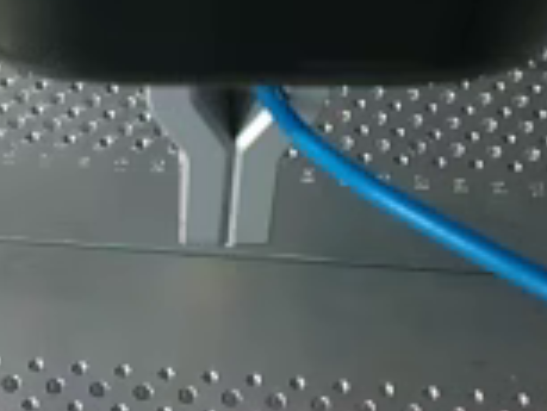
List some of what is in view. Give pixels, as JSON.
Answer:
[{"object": "cable", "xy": [523, 276]}]

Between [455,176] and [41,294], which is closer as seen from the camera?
[41,294]

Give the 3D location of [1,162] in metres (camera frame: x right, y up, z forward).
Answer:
(-0.143, 0.022, 0.563)

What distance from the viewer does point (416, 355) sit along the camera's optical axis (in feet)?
1.705

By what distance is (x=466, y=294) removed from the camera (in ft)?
1.787

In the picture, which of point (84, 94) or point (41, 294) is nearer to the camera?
point (41, 294)

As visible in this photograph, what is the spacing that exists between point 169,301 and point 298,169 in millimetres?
111

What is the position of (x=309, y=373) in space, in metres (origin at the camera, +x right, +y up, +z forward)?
(0.016, -0.077, 0.506)

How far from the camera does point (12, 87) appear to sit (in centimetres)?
59.8

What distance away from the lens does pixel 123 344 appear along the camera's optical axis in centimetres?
50.4

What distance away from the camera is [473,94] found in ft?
2.077

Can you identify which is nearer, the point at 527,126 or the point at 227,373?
the point at 227,373

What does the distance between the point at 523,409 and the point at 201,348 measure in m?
0.146

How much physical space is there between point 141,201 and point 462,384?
18.0 cm

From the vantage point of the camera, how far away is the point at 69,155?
0.571 meters

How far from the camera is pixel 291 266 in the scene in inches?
21.41

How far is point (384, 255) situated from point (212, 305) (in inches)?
3.63

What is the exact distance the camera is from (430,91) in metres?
0.631
